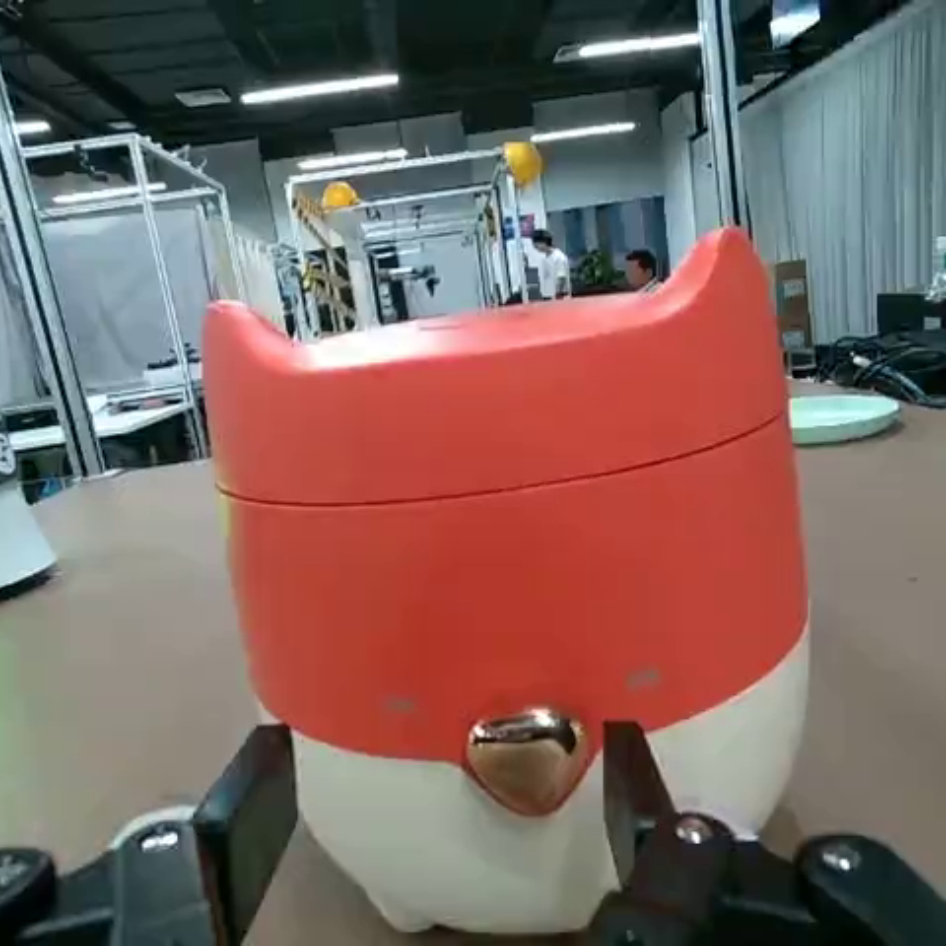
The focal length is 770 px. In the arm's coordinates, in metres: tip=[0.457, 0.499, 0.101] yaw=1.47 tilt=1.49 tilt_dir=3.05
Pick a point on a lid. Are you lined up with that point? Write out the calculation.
Lid: pixel (503, 405)
Spot straight below the gripper: below the picture
Offset right in the picture ≈ 0.019 m
Offset up in the picture ≈ 0.013 m
Picture right, in the arm's axes = (cos(yaw), sin(yaw)) = (cos(1.47), sin(1.47)) = (0.101, 0.995)
Picture up, in the arm's axes = (-sin(yaw), cos(yaw)) = (-0.995, 0.101)
Move = offset right · picture right + offset up · picture up = 0.019 · (0.101, 0.995) + 0.013 · (-0.995, 0.101) = (-0.011, 0.020) m
New position = tip + move = (0.457, 0.499) + (-0.011, 0.020) = (0.446, 0.519) m
Length of the move = √((-0.011)² + 0.020²) = 0.023 m
Lined up (within 0.02 m)? 0.023 ≥ 0.02, so no
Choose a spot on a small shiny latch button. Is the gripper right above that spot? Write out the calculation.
Small shiny latch button: pixel (527, 759)
Spot straight below the gripper: below the picture
Offset right in the picture ≈ 0.014 m
Offset up in the picture ≈ 0.007 m
Picture right, in the arm's axes = (cos(yaw), sin(yaw)) = (cos(1.47), sin(1.47)) = (0.101, 0.995)
Picture up, in the arm's axes = (-sin(yaw), cos(yaw)) = (-0.995, 0.101)
Move = offset right · picture right + offset up · picture up = 0.014 · (0.101, 0.995) + 0.007 · (-0.995, 0.101) = (-0.006, 0.015) m
New position = tip + move = (0.457, 0.499) + (-0.006, 0.015) = (0.451, 0.514) m
Length of the move = √((-0.006)² + 0.015²) = 0.016 m
Lined up (within 0.02 m)? 0.016 < 0.02, so yes
